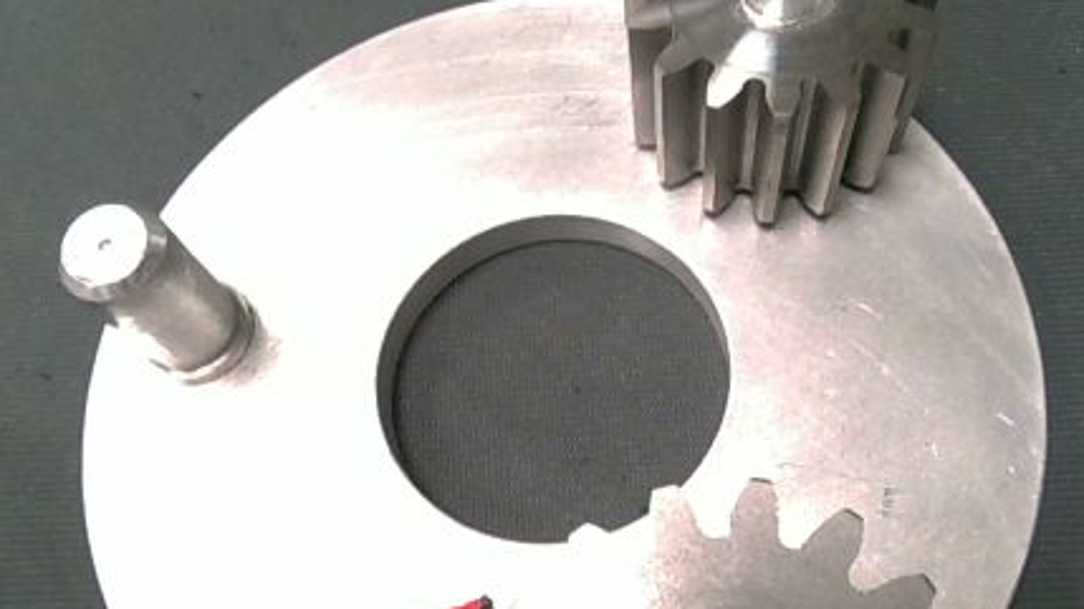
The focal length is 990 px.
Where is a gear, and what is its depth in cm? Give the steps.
Pixel: (779, 11)
Edge pixels: (629, 60), (934, 36)
Apparent size = sqrt((934 - 629)^2 + (60 - 36)^2) = 306 px
Real size ≈ 3.9 cm
Depth = focal length * real size / apparent size = 990 * 3.9 / 306 = 12.6 cm
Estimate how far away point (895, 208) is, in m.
0.145
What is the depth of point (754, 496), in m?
0.085
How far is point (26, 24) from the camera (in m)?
0.173
